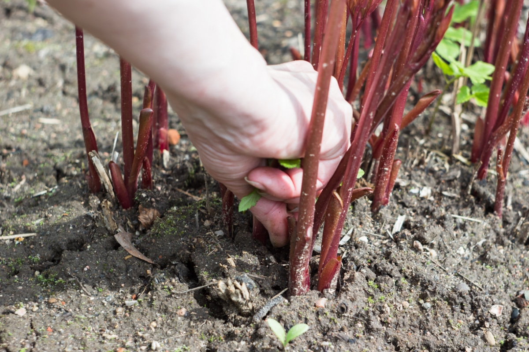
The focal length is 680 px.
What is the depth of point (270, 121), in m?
0.386
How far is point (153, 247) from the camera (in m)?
0.512
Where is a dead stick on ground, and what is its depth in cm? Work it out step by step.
Position in the image: (195, 288)
Opposite edges: (172, 293), (216, 283)
Span in pixels = √((216 - 172)² + (293 - 283)²) = 45 px
Real span ≈ 3.1 cm
Depth = focal length × real span / span in pixels = 680 × 3.1 / 45 = 46.8 cm
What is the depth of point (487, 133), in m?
0.591
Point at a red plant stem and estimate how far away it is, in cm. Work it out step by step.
Position in the image: (84, 112)
Opposite edges: (76, 27), (94, 191)
Span in pixels = √((94 - 76)² + (191 - 27)²) = 165 px
Real span ≈ 12.7 cm
Depth = focal length × real span / span in pixels = 680 × 12.7 / 165 = 52.3 cm
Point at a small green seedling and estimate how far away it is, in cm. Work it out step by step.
Position in the image: (254, 193)
Opposite edges: (238, 210), (299, 159)
Span in pixels = √((299 - 238)² + (210 - 159)²) = 80 px
Real span ≈ 4.9 cm
Depth = focal length × real span / span in pixels = 680 × 4.9 / 80 = 41.7 cm
